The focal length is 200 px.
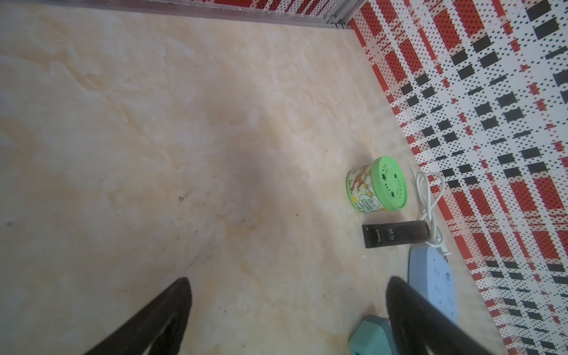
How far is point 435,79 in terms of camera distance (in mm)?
436

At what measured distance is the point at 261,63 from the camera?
0.250 m

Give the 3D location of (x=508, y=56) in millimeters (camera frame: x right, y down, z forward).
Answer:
(393, -199, 356)

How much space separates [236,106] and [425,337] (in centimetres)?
21.2

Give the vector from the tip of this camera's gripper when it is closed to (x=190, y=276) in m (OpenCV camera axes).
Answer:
(-0.072, 0.018, 0.053)

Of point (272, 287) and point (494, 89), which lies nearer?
point (272, 287)

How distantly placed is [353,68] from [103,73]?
1.277 feet

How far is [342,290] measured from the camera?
23.0cm

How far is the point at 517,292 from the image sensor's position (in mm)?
504

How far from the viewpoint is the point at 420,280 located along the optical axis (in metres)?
0.302

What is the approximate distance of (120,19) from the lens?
0.165m

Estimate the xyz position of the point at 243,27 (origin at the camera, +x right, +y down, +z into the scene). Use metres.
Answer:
(-0.056, -0.172, 0.248)

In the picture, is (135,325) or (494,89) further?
(494,89)

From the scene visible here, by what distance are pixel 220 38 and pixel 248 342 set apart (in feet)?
0.911

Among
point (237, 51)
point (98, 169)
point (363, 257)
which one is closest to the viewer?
point (98, 169)

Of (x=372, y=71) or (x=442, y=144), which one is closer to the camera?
(x=372, y=71)

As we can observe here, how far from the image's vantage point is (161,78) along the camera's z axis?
6.78 inches

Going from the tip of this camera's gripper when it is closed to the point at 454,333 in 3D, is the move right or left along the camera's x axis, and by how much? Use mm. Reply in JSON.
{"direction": "right", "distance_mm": 53}

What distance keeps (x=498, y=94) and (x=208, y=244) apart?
0.556 meters

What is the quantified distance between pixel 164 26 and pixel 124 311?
8.62 inches

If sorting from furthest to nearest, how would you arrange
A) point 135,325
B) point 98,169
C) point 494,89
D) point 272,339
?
point 494,89, point 272,339, point 98,169, point 135,325

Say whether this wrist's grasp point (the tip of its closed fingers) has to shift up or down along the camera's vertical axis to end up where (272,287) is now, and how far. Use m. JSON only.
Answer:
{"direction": "down", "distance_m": 0.045}

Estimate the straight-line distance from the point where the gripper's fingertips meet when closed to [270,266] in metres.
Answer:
0.098

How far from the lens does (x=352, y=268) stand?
24.8cm

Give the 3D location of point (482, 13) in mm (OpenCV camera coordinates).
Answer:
(345, -270, 355)

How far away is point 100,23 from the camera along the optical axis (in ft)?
0.509

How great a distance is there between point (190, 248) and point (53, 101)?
125mm
